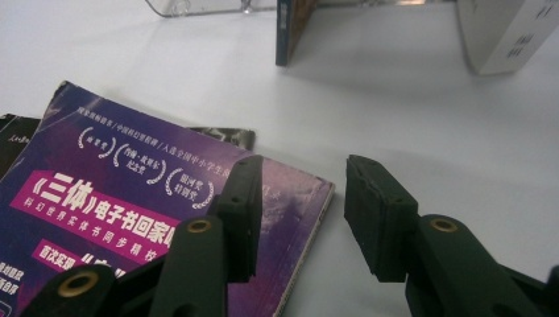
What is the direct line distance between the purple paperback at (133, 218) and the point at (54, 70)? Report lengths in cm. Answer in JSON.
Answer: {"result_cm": 18.7}
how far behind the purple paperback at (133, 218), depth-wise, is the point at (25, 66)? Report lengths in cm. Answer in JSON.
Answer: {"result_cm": 12.1}
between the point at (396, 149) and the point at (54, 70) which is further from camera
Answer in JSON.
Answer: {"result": "point at (54, 70)"}
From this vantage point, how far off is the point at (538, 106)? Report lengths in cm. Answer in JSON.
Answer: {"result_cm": 11.3}
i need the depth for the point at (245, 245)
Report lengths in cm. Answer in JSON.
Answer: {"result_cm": 7.1}
